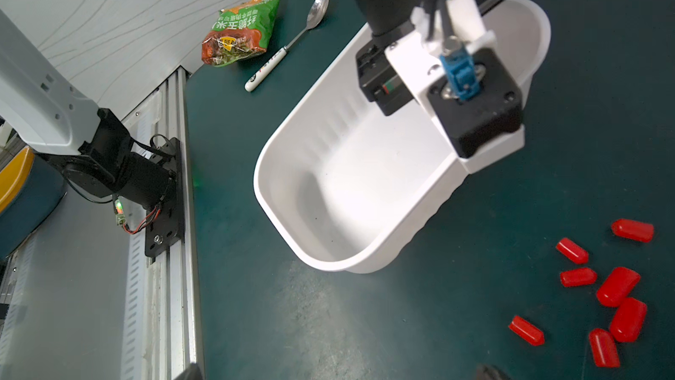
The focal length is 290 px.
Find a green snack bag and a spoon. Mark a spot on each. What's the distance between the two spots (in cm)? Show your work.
Green snack bag: pixel (239, 36), depth ≈ 47.5 cm
Spoon: pixel (321, 3), depth ≈ 45.0 cm
Gap in the image plane ≈ 14.2 cm
Depth gap = 47.5 − 45.0 = 2.5 cm
Distance = √(gap in the image plane² + depth gap²) = √(14.2² + 2.5²) = 14.4 cm
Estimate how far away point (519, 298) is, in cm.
20.9
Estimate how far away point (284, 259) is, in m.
0.318
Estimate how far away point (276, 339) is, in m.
0.285
